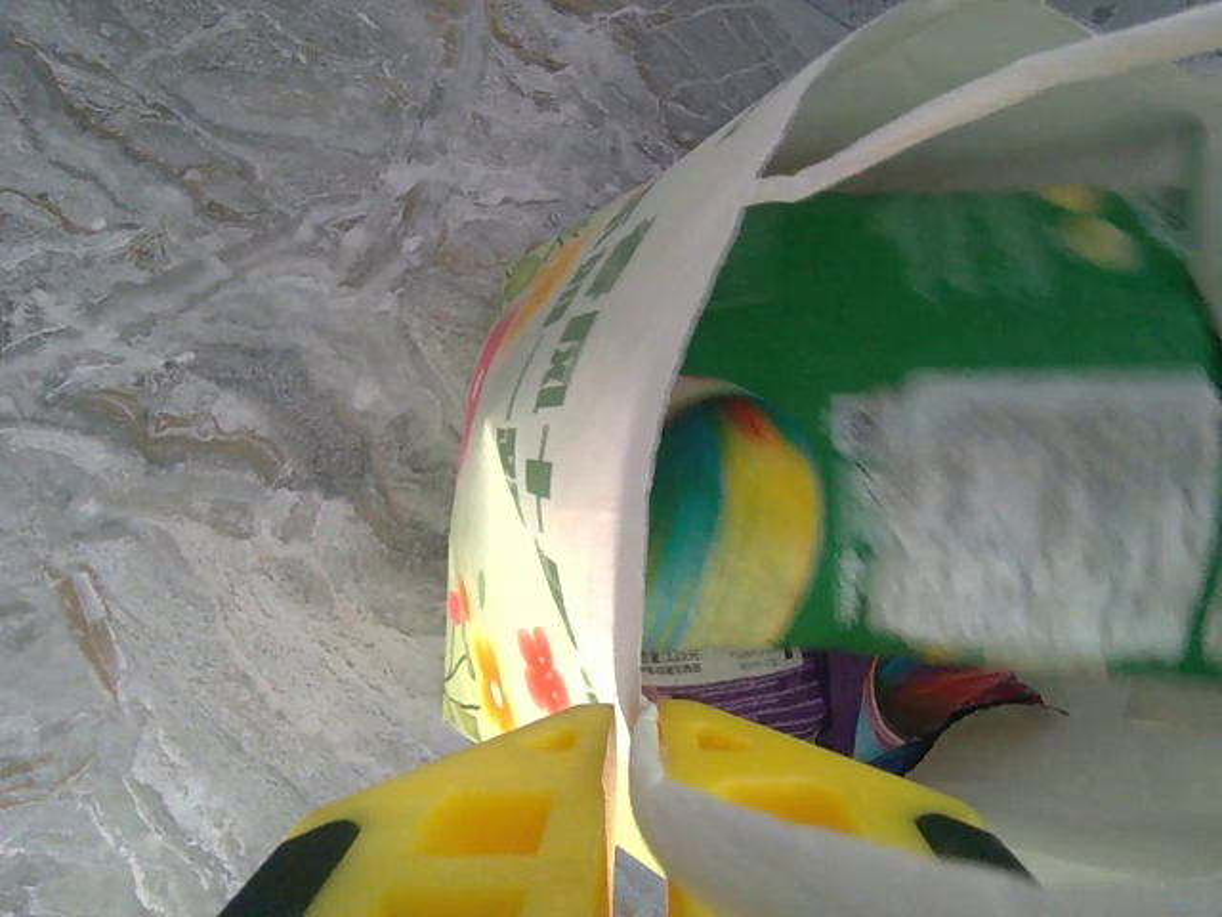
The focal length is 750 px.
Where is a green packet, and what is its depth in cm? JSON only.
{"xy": [940, 447], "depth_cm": 15.5}
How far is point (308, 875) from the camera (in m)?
0.056
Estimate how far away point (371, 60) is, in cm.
35.6
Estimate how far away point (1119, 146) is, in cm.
17.3
